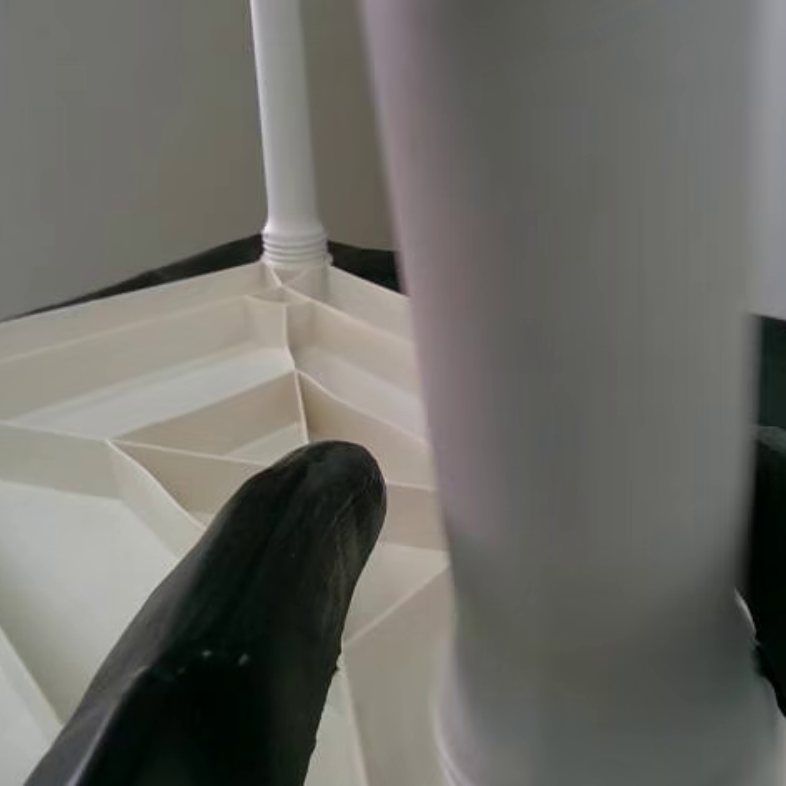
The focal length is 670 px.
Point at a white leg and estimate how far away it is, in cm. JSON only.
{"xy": [293, 237], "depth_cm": 48.2}
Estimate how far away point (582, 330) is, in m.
0.062
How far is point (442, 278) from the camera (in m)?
0.066
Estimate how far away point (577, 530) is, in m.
0.070
